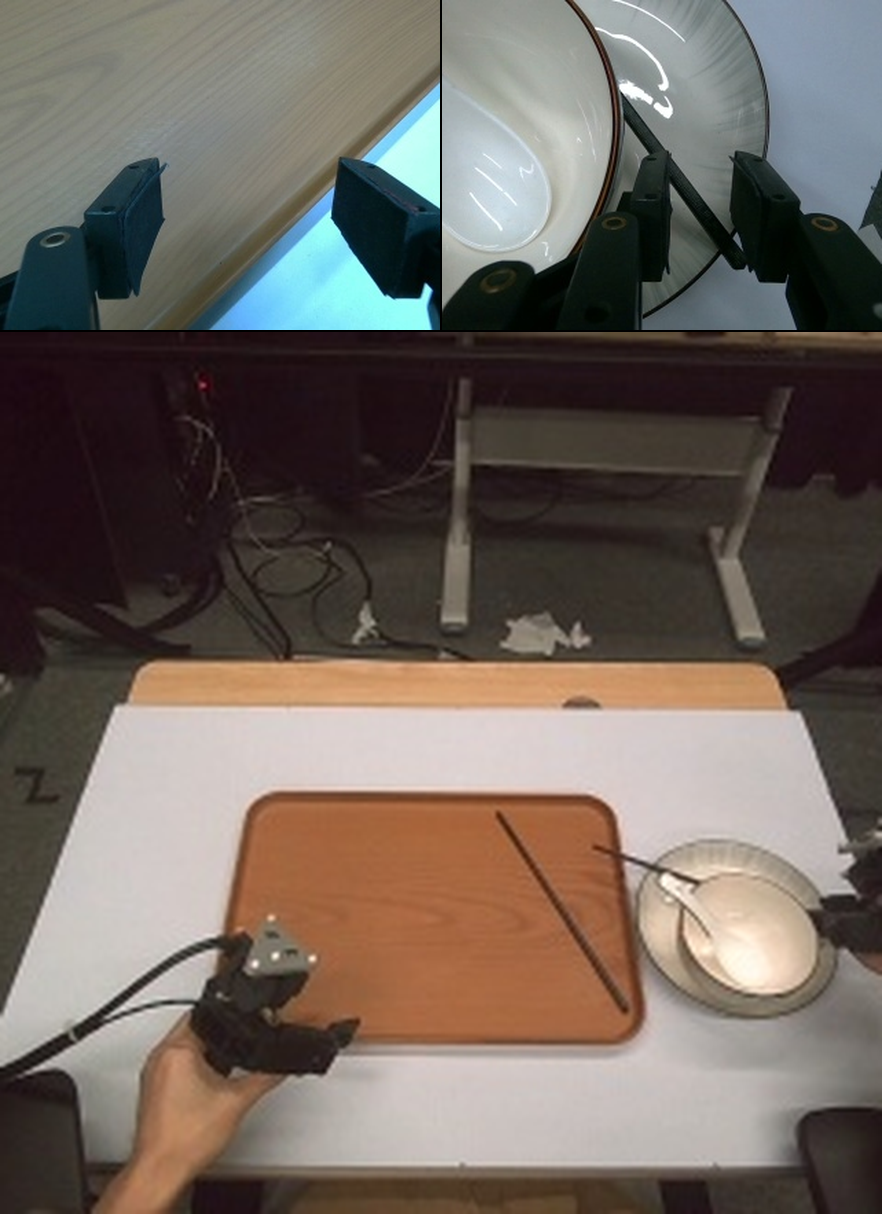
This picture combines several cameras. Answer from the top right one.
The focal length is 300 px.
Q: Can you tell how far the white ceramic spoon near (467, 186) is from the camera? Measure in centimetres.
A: 11.7 cm.
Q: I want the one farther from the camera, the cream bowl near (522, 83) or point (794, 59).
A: It would be point (794, 59).
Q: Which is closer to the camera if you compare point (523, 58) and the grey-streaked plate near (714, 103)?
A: I'd say point (523, 58).
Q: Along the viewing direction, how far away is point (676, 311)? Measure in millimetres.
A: It's 138 mm away.
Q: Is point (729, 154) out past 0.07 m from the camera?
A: Yep
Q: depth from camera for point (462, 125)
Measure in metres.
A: Its depth is about 0.110 m.
